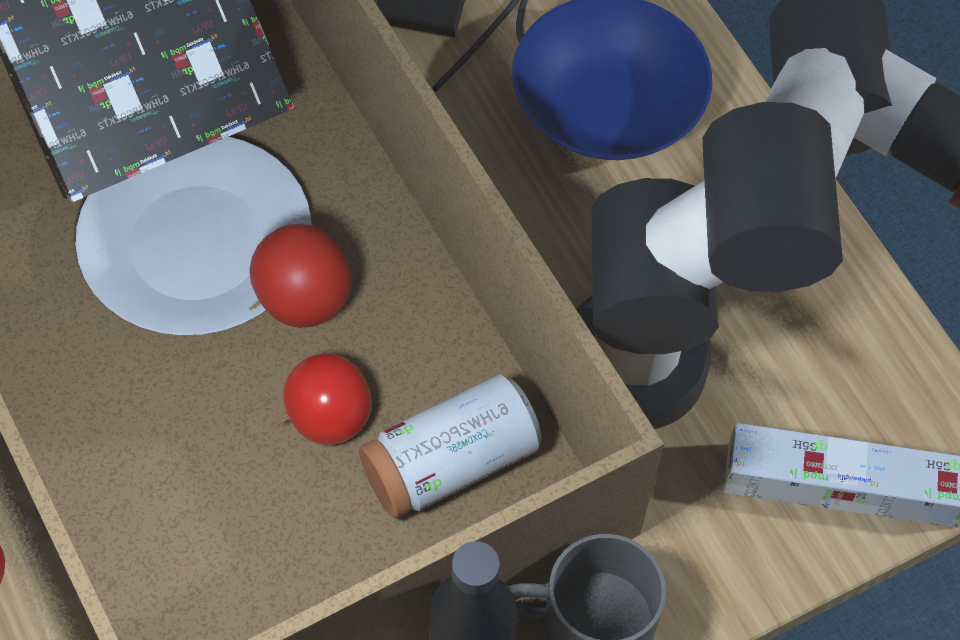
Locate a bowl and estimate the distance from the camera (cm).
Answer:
(612,77), 162.9 cm

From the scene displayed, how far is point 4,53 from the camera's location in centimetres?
146.0

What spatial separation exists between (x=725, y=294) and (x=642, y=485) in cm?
26.1

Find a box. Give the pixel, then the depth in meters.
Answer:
(844, 475), 1.411 meters

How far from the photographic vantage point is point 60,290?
1.517 m

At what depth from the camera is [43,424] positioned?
1.459 meters

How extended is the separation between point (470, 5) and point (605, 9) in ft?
0.421

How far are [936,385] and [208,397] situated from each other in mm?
590

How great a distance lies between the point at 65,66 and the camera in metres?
1.459

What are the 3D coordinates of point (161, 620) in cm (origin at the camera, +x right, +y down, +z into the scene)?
(-24.0, 22.6, 138.4)

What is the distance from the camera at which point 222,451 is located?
1451 mm

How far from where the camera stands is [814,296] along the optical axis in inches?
60.33

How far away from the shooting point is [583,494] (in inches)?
50.32

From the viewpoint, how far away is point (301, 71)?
1.626 metres

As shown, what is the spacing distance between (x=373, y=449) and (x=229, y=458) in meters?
0.132

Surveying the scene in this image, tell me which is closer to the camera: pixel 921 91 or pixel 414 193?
pixel 921 91

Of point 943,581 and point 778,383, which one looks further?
point 943,581

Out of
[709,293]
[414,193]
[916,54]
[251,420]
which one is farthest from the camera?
[916,54]

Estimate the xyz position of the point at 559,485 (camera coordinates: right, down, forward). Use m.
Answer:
(0.055, 0.114, 1.262)
